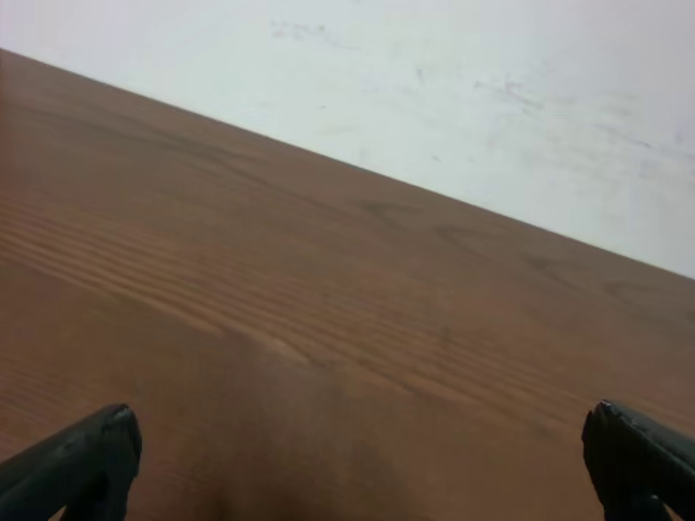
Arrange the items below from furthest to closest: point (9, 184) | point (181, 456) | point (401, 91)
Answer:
point (401, 91)
point (9, 184)
point (181, 456)

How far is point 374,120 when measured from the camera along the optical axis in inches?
22.57

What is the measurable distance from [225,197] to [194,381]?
22.7cm

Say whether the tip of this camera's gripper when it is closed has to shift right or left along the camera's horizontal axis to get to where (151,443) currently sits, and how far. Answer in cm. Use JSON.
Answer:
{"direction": "left", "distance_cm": 10.5}

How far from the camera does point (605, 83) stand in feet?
1.65

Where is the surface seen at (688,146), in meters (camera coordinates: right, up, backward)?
(0.390, 0.130, -0.520)

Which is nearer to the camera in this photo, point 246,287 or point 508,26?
point 246,287

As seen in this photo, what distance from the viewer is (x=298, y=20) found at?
0.53 meters

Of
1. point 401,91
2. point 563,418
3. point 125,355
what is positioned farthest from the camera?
point 401,91

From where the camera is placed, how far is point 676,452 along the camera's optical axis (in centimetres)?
7.1

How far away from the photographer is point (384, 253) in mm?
456

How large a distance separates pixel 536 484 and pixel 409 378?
4.05 inches

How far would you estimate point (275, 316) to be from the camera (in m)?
0.35

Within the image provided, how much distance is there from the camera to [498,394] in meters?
0.34

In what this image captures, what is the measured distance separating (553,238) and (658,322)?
156 mm

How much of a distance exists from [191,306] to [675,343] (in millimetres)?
462

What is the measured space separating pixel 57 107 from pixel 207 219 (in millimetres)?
256

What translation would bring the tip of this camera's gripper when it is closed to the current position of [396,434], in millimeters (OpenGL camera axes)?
(28, -74, -195)

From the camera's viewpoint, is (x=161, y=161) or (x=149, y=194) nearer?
(x=149, y=194)

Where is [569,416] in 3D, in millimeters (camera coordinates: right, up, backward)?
(165, -116, -341)

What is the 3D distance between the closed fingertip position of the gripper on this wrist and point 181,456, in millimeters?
188

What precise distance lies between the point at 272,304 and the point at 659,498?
306 mm

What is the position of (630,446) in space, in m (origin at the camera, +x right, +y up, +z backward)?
(0.048, -0.032, -0.078)

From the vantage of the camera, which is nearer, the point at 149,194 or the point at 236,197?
the point at 149,194

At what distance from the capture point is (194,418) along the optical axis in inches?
10.47

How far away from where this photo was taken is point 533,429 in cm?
32.1

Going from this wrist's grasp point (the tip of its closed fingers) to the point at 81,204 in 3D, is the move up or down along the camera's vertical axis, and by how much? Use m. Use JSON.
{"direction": "up", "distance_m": 0.081}
